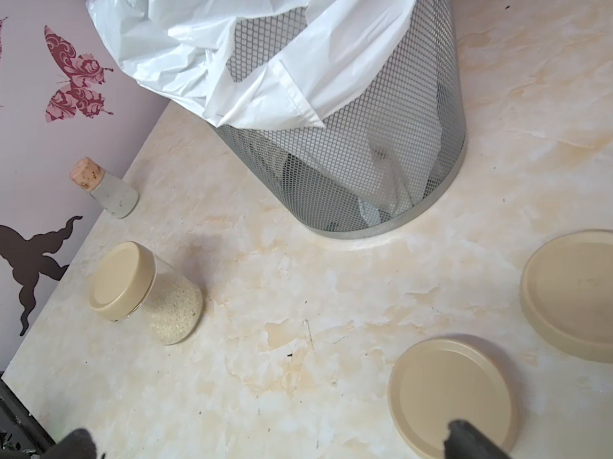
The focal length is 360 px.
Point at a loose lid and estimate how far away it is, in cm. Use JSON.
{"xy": [450, 399], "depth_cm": 26.0}
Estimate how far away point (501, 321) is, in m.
0.28
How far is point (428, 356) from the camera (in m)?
0.28
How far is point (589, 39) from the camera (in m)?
0.36
